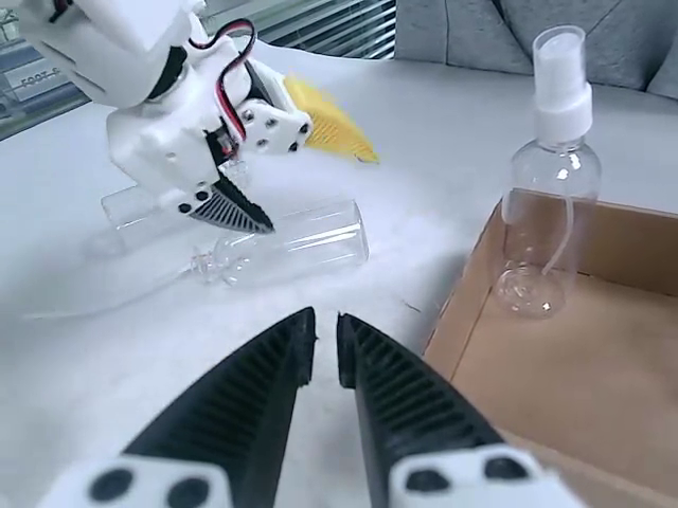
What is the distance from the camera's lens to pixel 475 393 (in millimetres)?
235

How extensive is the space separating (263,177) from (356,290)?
0.16m

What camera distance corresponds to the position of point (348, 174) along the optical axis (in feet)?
1.32

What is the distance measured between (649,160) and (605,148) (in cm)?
3.2

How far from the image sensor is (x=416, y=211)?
0.35 meters

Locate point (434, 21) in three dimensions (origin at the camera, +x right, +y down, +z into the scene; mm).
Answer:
(80, -213, 439)

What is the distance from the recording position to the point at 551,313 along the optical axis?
0.27 metres

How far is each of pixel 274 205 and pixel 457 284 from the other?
19.4 centimetres

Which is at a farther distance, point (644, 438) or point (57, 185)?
point (57, 185)

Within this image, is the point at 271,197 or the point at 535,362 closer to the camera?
the point at 535,362

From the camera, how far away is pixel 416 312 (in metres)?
0.28

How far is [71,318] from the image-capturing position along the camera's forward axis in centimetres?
30.8

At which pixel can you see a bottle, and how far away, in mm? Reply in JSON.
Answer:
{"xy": [291, 241], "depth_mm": 342}

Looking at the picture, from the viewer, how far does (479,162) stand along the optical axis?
39.1 cm

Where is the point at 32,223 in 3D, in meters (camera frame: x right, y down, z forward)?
(-0.260, -0.025, 0.394)

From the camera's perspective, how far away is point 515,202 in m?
0.23

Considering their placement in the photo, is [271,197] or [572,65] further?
[271,197]

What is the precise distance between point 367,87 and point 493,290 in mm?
322
